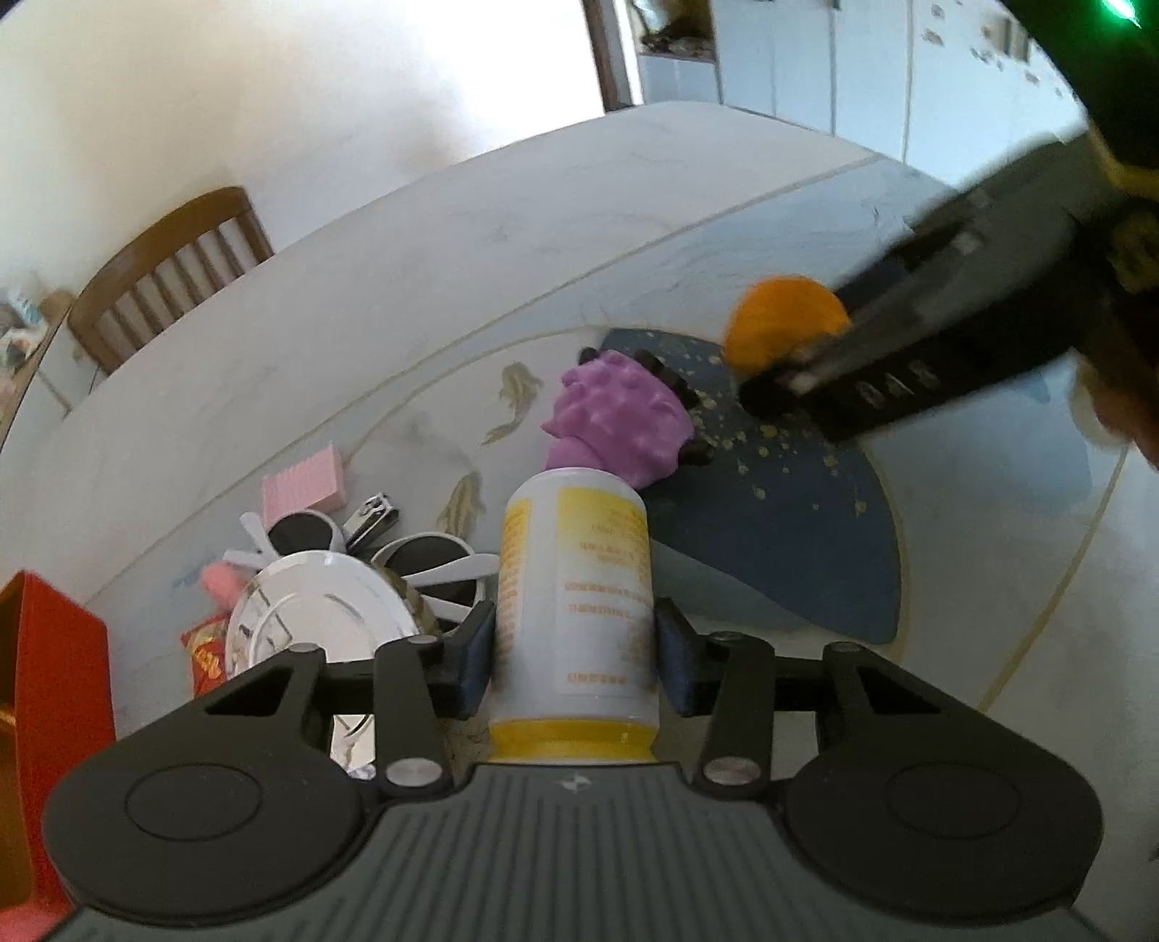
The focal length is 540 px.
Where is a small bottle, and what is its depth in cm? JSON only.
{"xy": [573, 678], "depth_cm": 11.6}
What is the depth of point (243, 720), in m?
0.062
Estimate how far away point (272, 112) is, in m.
0.746
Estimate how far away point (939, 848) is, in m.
0.037
